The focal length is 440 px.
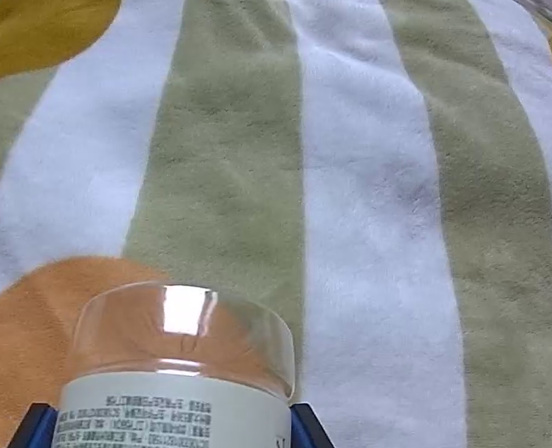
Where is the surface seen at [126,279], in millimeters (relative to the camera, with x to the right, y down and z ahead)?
(-55, 20, 153)

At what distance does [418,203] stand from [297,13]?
0.159 metres

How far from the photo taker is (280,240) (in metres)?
0.172

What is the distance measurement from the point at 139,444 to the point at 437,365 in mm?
120

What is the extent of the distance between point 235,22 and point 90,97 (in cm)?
10.4

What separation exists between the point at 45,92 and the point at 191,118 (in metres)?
0.082

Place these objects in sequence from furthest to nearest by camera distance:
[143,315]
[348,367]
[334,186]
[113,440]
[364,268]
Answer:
[334,186], [364,268], [348,367], [143,315], [113,440]

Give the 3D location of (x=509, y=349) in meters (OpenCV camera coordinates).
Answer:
(0.104, 0.047, 0.164)

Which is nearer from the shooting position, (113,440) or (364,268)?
(113,440)

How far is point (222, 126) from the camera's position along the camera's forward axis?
0.204 metres

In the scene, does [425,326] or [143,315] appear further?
[425,326]

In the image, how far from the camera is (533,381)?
0.159 m

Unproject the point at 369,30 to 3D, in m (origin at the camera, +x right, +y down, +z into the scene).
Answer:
(0.066, -0.127, 0.261)

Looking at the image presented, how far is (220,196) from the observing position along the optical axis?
18.1 centimetres

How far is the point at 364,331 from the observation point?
15.6 centimetres

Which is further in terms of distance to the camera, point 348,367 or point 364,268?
point 364,268

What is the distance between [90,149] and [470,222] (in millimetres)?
179

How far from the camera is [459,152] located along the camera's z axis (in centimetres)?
20.9

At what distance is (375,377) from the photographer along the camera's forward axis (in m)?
0.146

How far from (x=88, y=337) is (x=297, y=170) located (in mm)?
123

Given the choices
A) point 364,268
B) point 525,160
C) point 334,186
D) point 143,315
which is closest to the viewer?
point 143,315

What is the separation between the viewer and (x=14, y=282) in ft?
0.473

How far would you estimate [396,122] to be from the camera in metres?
0.215
